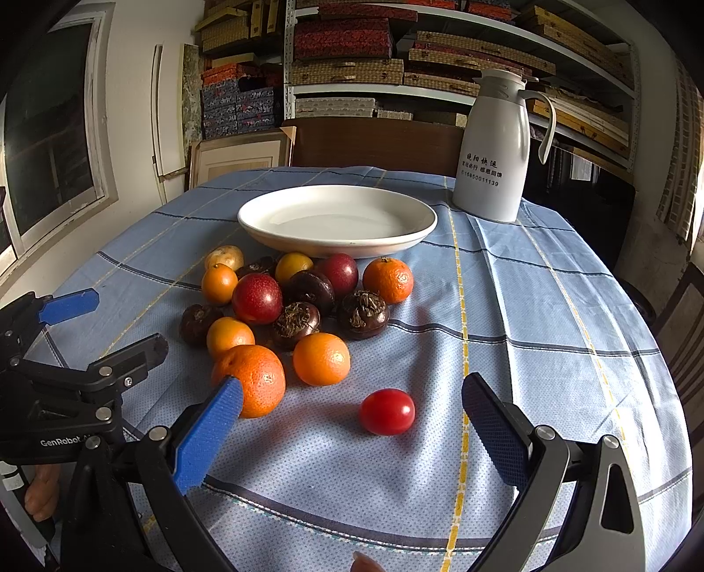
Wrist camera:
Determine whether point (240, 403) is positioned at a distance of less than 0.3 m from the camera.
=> yes
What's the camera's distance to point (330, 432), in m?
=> 0.148 m
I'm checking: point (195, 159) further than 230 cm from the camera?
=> no
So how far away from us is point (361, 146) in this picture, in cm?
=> 112.9 cm
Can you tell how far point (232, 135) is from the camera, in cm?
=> 117.3 cm
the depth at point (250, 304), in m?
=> 0.179 m
